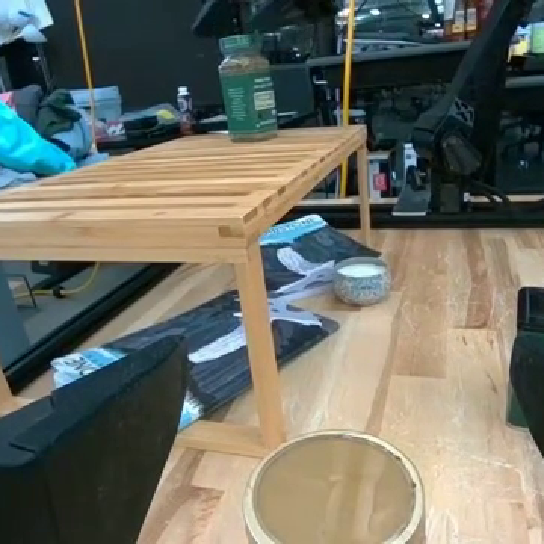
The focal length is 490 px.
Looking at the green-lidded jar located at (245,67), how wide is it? ~5.5 cm.
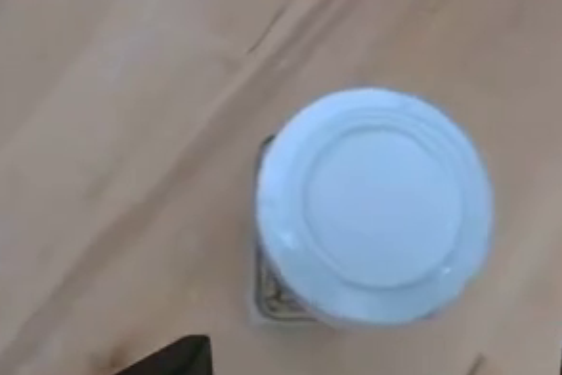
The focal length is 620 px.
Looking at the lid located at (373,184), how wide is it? ~5.0 cm.
